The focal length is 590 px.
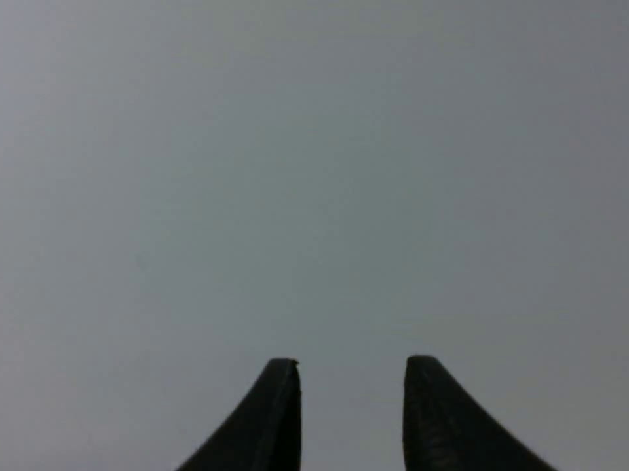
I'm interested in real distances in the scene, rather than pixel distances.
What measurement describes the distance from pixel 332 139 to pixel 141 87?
0.150 metres

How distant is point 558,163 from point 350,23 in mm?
185

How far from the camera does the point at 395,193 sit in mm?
454

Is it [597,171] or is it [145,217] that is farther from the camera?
[145,217]

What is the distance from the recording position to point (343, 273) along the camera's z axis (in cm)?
46.6

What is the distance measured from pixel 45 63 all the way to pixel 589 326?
1.510 feet

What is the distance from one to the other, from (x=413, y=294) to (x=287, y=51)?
0.208 m

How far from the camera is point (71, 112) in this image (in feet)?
1.532

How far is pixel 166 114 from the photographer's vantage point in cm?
46.1

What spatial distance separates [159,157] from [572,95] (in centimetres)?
31.4

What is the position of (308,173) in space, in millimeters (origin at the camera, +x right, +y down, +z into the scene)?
(-5, -48, 459)

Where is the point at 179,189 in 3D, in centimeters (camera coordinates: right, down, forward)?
(-10.6, -3.6, 47.1)

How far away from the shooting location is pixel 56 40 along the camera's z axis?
45.6 centimetres

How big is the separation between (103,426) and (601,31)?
503 mm

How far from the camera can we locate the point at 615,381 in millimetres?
455

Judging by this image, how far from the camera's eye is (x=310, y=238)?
0.466 m

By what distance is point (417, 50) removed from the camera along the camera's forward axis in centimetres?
43.8

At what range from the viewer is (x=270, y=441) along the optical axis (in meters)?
0.084

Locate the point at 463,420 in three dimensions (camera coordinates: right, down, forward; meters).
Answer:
(0.022, 0.028, 0.088)
